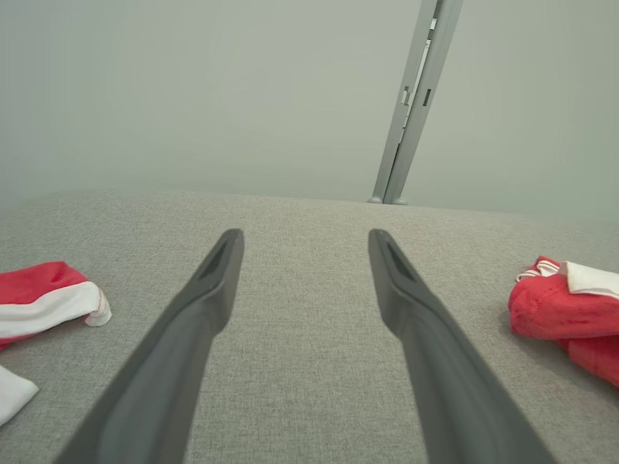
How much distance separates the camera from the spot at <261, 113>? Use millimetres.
Approximately 651 mm.

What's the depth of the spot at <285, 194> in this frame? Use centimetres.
Approximately 76.1 cm.

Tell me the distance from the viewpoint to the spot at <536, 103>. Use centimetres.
Approximately 70.2 cm.

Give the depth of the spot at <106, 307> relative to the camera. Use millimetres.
Approximately 227 mm.

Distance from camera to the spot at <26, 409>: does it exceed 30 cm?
Nope.

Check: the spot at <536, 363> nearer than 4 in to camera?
Nope.

